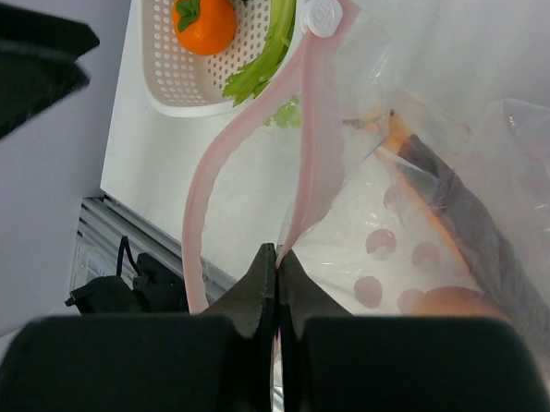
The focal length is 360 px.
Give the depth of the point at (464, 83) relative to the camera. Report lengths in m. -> Around 0.318 m.
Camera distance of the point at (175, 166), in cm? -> Roughly 55.1 cm.
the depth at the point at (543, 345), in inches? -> 11.0 in or so.
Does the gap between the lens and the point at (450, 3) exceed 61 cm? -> no
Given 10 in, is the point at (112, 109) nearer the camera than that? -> no
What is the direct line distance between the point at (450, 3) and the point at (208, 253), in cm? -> 40.8 cm or so.
